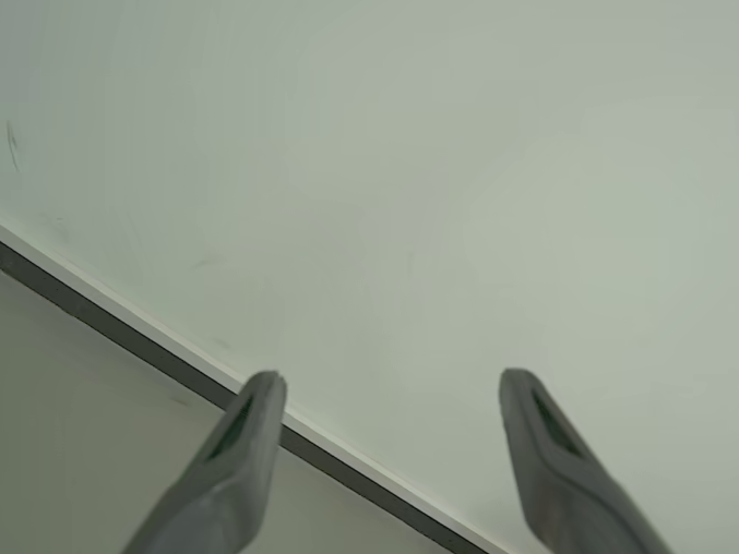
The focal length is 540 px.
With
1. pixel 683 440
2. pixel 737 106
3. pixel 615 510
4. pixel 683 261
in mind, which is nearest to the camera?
pixel 615 510

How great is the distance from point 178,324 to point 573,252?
0.536m

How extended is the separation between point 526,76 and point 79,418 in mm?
652

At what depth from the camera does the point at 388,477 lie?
81.9cm

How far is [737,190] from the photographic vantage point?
0.621 metres

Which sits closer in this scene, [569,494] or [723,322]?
[569,494]

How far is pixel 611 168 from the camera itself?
62.4 centimetres

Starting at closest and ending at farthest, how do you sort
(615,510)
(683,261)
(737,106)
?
(615,510)
(737,106)
(683,261)

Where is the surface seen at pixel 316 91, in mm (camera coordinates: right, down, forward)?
(-58, -203, 616)

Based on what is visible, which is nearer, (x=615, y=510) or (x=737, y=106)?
(x=615, y=510)

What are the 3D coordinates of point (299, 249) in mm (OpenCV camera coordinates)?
(-87, -34, 689)

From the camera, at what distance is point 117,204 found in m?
0.680

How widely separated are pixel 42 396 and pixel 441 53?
604 mm

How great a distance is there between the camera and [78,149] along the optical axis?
0.657 m

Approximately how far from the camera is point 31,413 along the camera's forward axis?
0.598 meters

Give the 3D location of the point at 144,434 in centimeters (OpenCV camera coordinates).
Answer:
(-29.3, 20.6, 67.6)

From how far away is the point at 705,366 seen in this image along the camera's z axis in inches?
28.07

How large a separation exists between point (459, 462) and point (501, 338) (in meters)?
0.233

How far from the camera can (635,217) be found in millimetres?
643

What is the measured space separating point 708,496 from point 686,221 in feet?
1.582

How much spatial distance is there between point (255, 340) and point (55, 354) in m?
0.256

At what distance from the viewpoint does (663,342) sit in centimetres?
70.4
